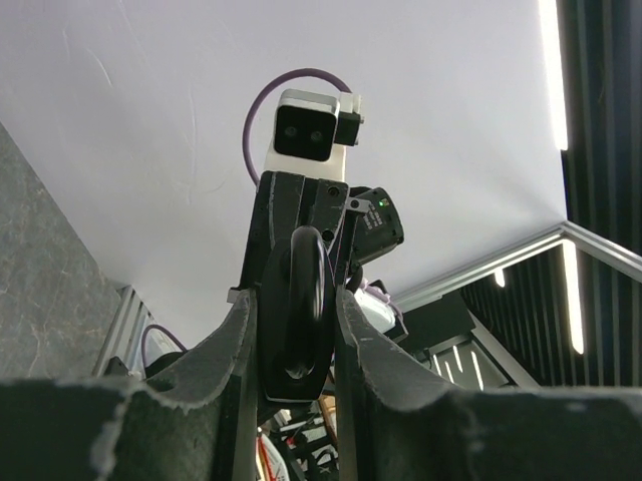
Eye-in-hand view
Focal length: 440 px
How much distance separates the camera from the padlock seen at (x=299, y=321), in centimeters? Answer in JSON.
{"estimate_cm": 11.3}
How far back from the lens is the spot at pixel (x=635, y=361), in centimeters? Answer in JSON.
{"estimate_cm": 294.4}
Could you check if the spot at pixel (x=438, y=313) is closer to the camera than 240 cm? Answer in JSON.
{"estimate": true}
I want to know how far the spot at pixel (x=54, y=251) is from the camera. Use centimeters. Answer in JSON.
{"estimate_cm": 63.9}
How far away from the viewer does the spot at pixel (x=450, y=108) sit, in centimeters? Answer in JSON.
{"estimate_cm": 83.6}
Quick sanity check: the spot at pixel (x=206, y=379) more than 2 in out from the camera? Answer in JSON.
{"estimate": true}
